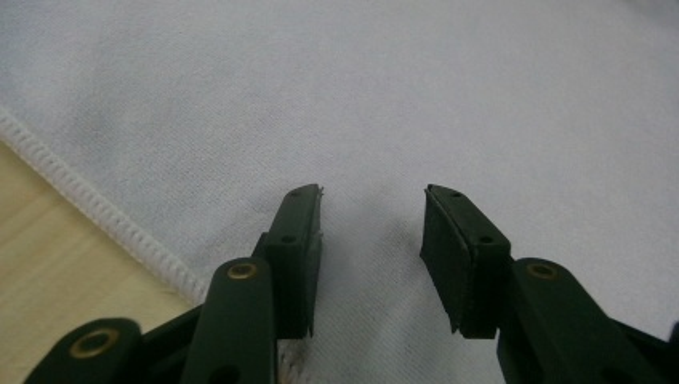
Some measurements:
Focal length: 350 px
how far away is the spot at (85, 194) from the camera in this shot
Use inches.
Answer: ~4 inches
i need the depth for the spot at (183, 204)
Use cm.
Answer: ~10 centimetres
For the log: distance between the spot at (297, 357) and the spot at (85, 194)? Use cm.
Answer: ~8 centimetres
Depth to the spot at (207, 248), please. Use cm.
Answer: ~9 centimetres
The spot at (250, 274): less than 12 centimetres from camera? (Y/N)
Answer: Y
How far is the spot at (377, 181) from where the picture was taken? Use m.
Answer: ~0.13 metres
